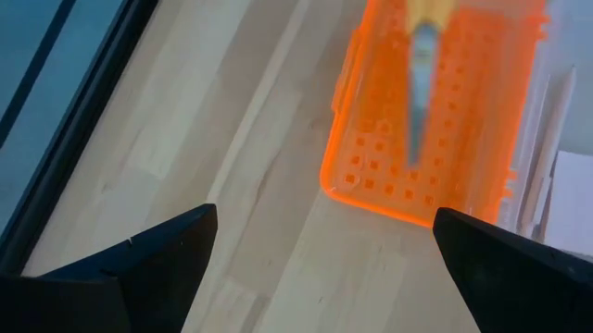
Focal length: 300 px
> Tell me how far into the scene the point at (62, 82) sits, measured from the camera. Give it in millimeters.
1443 mm
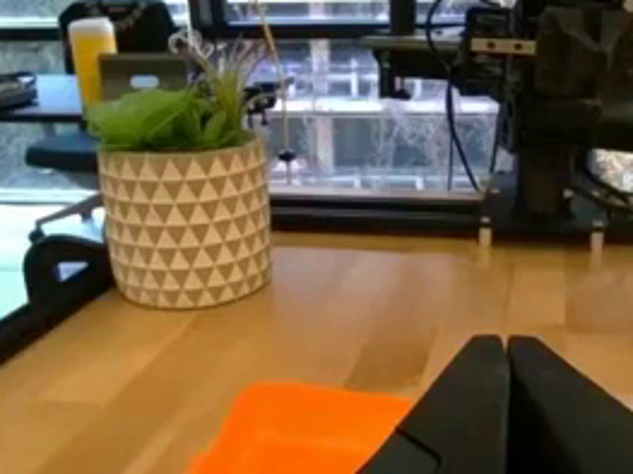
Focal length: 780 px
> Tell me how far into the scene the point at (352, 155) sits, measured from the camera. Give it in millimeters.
3138 mm
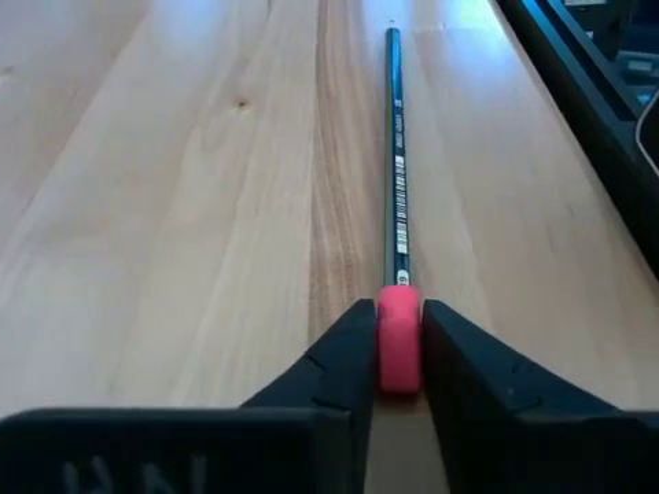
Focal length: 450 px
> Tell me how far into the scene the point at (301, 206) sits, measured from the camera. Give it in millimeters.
145 mm
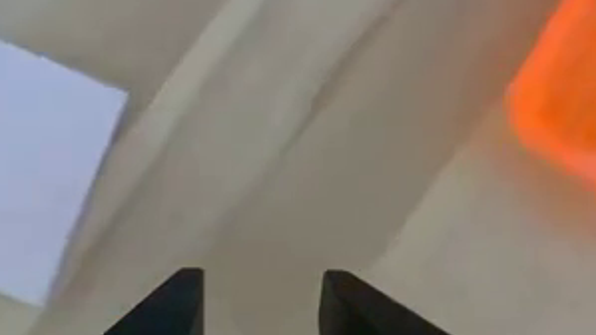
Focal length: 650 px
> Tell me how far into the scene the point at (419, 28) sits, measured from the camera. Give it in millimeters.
232 mm
